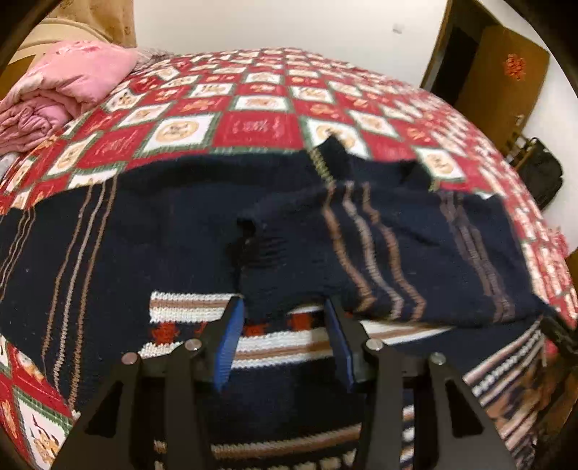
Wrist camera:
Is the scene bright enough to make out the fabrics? Yes, the scene is lit well enough to see the fabrics, though the dark cloth shows less detail.
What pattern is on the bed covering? It has a red patchwork-style pattern of pale squares with decorative motifs inside them.
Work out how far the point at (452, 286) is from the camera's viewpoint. Estimated at 0.140 metres.
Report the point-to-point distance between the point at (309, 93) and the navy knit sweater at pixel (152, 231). That's roughly 0.386 metres.
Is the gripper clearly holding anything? No, its two dark fingers are open over the fabric, and no firm grasp is visible.
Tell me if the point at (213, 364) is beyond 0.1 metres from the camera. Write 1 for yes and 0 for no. 0
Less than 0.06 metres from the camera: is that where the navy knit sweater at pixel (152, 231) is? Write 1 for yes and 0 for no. 0
